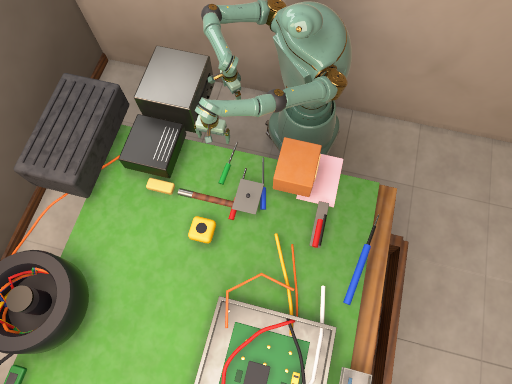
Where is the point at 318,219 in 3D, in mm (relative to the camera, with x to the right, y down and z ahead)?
(285, 125, 1826)

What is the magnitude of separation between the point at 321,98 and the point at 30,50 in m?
1.778

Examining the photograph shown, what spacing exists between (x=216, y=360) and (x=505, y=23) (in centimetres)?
209.8

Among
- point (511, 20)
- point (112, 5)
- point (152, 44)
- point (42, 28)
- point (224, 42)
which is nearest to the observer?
point (224, 42)

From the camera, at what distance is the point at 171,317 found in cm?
170.5

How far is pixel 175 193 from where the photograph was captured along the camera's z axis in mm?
1913

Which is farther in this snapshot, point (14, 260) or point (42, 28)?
point (42, 28)

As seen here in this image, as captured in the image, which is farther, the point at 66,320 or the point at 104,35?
the point at 104,35

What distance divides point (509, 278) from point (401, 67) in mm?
1468

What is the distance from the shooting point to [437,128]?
2.888 m

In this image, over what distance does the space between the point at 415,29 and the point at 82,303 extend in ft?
6.978

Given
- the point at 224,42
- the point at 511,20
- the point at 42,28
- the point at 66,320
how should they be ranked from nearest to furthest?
the point at 66,320
the point at 224,42
the point at 511,20
the point at 42,28

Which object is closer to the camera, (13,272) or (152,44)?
(13,272)

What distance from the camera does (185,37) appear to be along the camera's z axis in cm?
269.1

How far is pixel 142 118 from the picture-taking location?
6.406 ft

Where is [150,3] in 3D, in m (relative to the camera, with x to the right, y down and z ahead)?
(-0.654, -1.168, 2.484)

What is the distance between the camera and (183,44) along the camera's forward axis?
9.065 ft

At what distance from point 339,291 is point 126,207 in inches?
41.23

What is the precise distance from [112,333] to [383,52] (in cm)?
207.8

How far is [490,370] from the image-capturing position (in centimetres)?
230.2

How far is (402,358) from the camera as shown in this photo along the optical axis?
233.2cm

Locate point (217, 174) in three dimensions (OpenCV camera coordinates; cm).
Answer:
(-18.7, -8.5, 194.7)

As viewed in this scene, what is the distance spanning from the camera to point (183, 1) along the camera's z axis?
94.48 inches
